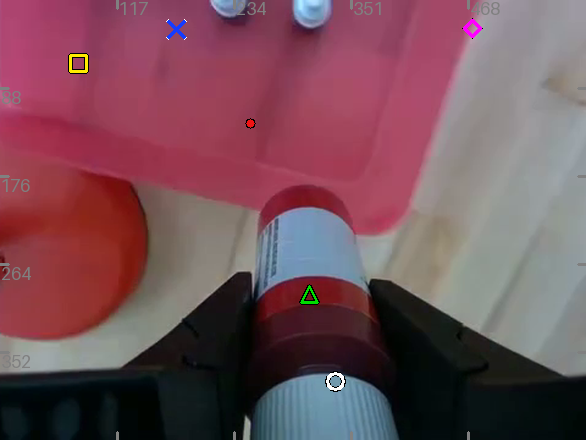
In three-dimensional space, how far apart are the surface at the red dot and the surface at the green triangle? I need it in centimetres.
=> 17.5 cm
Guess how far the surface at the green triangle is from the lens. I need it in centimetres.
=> 8.7 cm
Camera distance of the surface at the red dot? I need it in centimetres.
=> 24.2 cm
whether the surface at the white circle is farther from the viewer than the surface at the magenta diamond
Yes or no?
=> No
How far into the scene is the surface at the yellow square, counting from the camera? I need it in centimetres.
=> 23.0 cm
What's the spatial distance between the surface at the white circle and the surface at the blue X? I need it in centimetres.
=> 22.0 cm
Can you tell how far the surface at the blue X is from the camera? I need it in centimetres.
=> 22.5 cm
